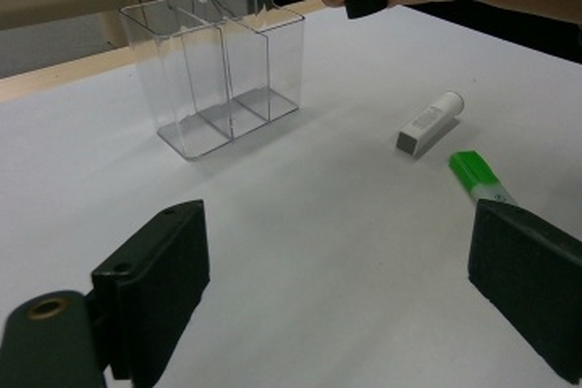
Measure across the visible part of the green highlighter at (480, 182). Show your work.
Real size ≈ 2.5 cm
Opposite edges: (467, 192), (493, 173)
Size in the image = √((493 − 467)² + (192 − 173)²) = 32 px
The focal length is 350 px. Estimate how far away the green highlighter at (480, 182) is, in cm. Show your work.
Depth = focal length × real size ÷ size in the image = 350 × 2.5 ÷ 32 = 27.3 cm
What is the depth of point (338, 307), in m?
0.204
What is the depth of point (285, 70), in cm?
30.5
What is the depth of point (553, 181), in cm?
29.6
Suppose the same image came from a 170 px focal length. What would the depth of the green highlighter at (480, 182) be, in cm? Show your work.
Depth = focal length × real size ÷ size in the image = 170 × 2.5 ÷ 32 = 13.3 cm
